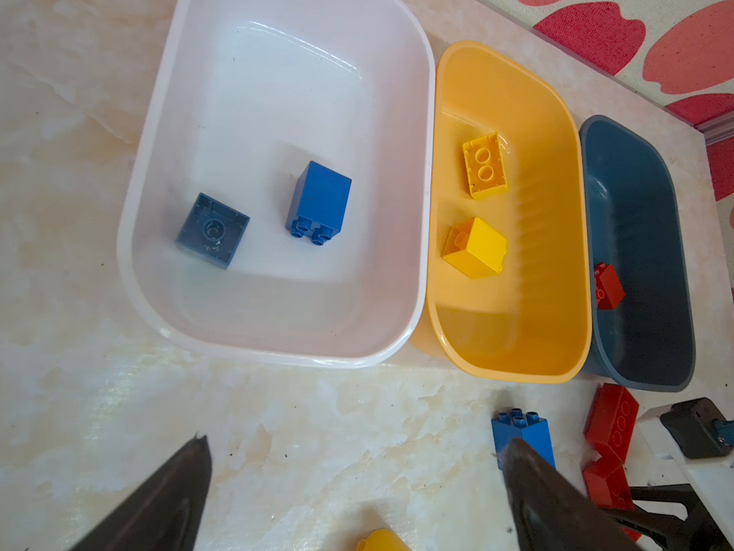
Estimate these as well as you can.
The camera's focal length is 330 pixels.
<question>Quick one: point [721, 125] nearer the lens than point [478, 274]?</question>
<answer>No</answer>
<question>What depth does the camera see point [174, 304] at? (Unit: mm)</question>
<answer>203 millimeters</answer>
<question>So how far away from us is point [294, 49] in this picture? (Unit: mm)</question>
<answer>260 millimeters</answer>
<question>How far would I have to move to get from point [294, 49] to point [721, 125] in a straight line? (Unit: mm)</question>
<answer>800 millimeters</answer>
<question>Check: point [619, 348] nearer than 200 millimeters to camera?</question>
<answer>No</answer>
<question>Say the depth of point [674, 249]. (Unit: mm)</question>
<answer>370 millimeters</answer>
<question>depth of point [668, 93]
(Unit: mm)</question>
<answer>578 millimeters</answer>
